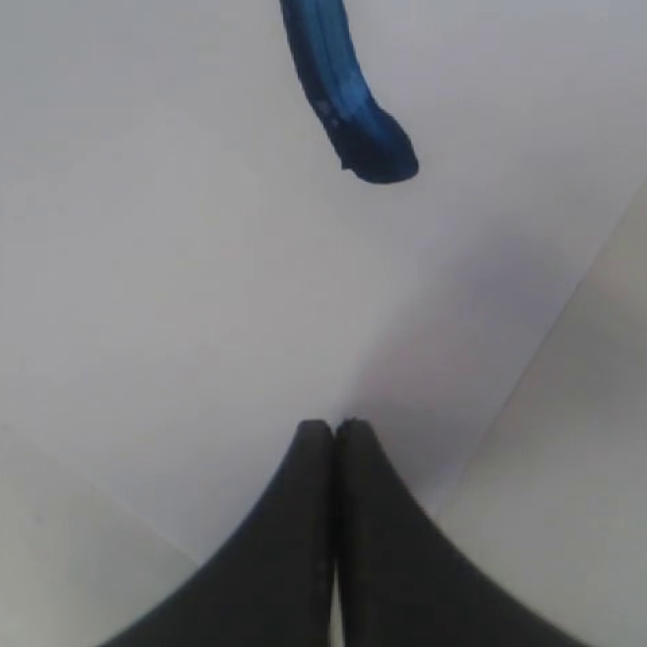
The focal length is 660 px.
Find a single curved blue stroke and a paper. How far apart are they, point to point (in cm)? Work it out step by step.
Single curved blue stroke: at (339, 96), depth ≈ 15.0 cm
Paper: at (165, 228), depth ≈ 14.5 cm
Difference in the image plane ≈ 4.8 cm
Depth difference = 15.0 - 14.5 = 0.5 cm
Straight-line distance = sqrt(difference in the image plane^2 + depth difference^2) = sqrt(4.8^2 + 0.5^2) = 4.8 cm
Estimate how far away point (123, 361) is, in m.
0.137
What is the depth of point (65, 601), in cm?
12.6
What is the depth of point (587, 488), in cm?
12.7
